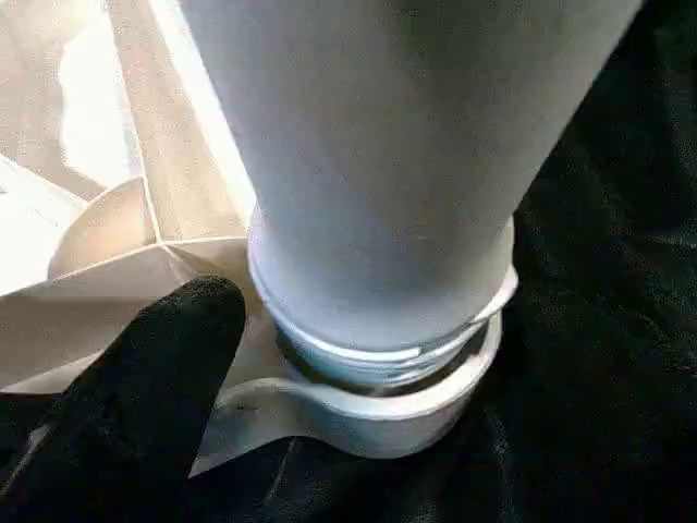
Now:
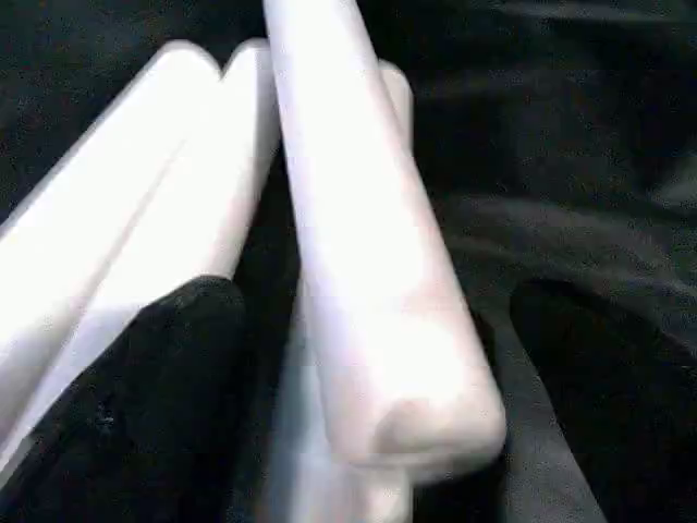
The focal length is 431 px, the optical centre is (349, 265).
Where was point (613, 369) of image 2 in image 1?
on the gripper
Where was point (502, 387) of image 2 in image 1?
out of view
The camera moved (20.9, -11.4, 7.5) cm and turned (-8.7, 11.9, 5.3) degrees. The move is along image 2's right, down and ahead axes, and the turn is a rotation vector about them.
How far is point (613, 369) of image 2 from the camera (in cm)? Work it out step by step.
In image 1: it moves with the camera, so can't triangulate
Depth by eye ~ 7.0 cm
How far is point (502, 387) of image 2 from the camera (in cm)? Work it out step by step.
In image 1: out of view, so can't triangulate
Depth by eye ~ 11.4 cm
